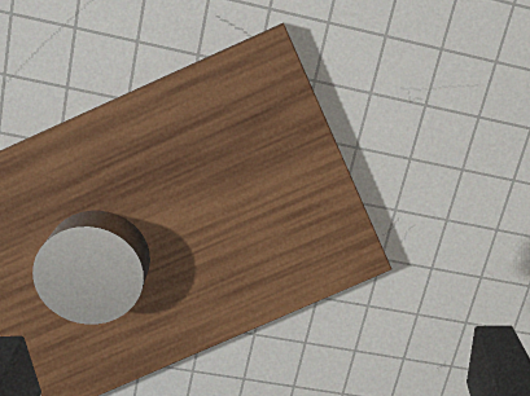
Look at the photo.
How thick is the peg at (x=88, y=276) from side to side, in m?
0.04

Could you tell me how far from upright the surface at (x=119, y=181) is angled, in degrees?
90

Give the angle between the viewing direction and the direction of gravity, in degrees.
20

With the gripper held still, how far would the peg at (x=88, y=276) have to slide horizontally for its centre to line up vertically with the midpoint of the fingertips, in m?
0.07

